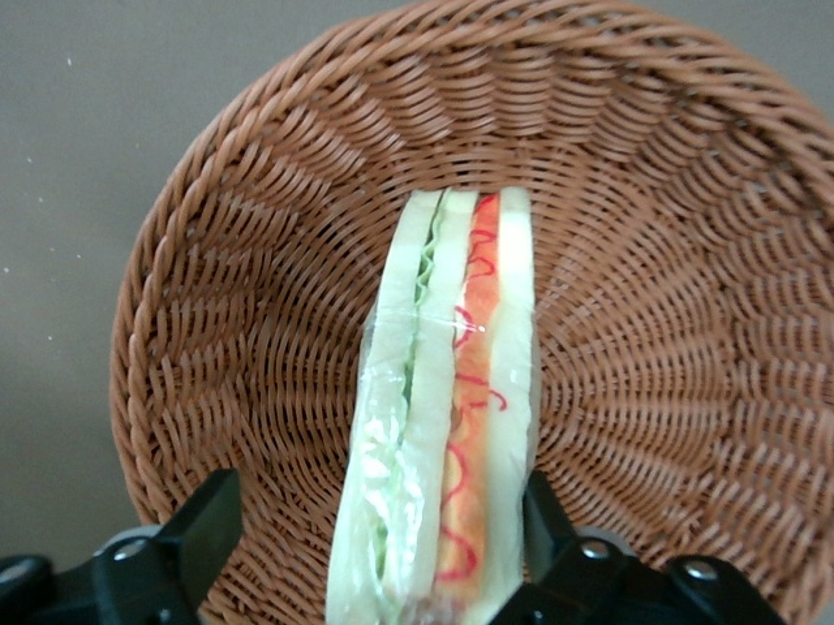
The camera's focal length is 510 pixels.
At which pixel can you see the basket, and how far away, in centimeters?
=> column 233, row 327, 22 cm
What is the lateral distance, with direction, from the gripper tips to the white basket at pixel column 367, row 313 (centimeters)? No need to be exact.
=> This image doesn't seem to have a white basket in it.
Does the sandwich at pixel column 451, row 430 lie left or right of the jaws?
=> right
